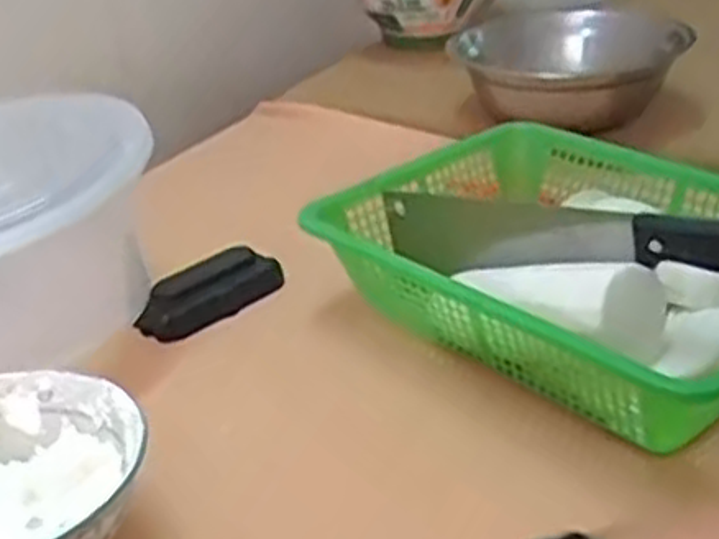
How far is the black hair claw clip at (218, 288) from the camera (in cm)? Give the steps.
Endpoints: (133, 327), (275, 259)
Actual span ≈ 10.9 cm
Span in the image = sqrt((275 - 133)^2 + (327 - 259)^2) = 157 px
Focal length ≈ 1020 px
Distance from the camera = focal length * actual span / span in the image = 1020 * 10.9 / 157 = 70.8 cm
